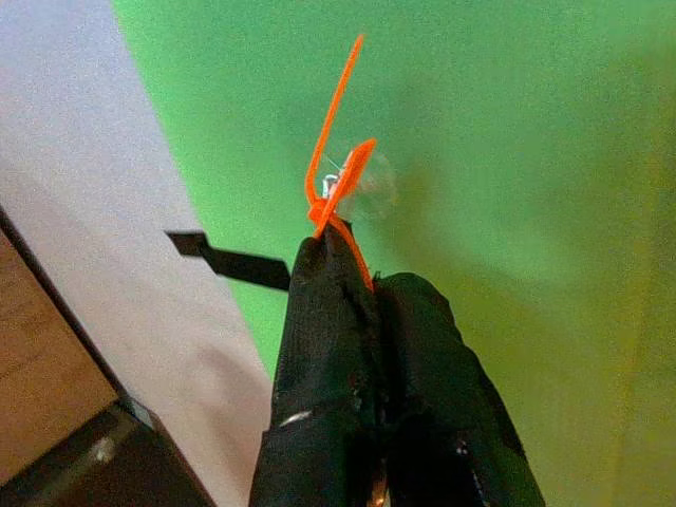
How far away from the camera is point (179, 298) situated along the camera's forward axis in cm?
26.9

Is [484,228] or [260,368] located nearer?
[484,228]

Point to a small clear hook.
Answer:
[367,187]

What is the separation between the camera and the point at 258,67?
0.394 ft

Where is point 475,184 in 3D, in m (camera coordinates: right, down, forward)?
(0.032, -0.014, 0.097)

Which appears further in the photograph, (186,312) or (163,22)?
(186,312)

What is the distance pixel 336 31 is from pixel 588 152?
2.38 inches

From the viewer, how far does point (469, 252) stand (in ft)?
0.354

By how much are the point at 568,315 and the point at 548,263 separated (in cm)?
1.5

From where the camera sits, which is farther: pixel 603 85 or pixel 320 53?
pixel 320 53

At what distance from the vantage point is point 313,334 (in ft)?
0.211

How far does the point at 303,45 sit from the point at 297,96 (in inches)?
0.52

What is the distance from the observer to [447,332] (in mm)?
72

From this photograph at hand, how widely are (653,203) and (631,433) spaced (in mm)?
69

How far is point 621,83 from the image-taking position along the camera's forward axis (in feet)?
0.236

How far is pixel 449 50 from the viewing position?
0.086 metres

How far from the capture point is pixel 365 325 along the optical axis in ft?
0.222

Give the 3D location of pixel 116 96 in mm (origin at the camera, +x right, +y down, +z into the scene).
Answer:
(-94, -65, 183)
